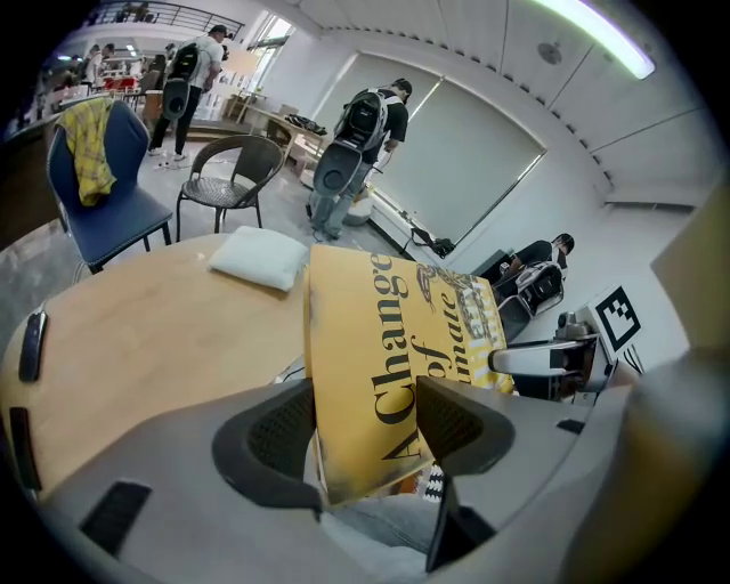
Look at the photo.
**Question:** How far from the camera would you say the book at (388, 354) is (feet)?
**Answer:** 0.3ft

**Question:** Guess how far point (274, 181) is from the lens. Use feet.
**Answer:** 6.2ft

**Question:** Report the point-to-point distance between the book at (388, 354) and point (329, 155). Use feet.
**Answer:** 5.0ft

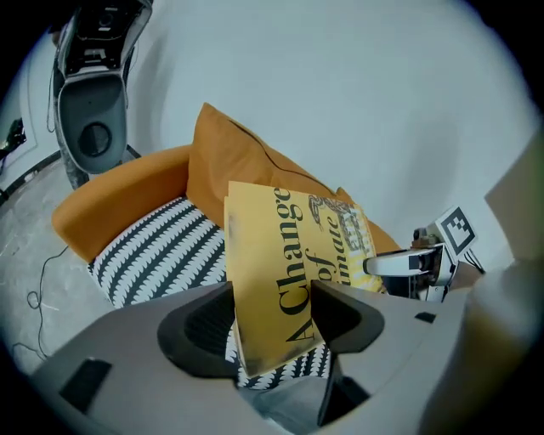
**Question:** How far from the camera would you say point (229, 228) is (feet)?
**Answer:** 0.3ft

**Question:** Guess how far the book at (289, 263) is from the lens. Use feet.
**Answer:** 0.3ft

